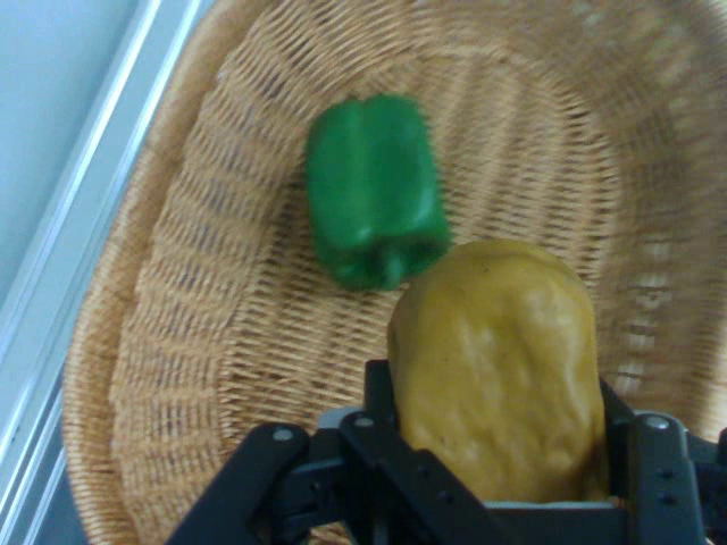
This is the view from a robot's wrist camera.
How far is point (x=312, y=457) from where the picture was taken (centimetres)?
13.1 centimetres
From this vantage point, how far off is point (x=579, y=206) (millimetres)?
344 millimetres
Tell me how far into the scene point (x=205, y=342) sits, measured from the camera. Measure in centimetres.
33.3 centimetres
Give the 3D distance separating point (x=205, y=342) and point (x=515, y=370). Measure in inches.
8.6 inches
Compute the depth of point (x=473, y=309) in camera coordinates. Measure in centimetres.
14.6 centimetres
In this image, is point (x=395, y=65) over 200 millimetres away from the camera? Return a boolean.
true
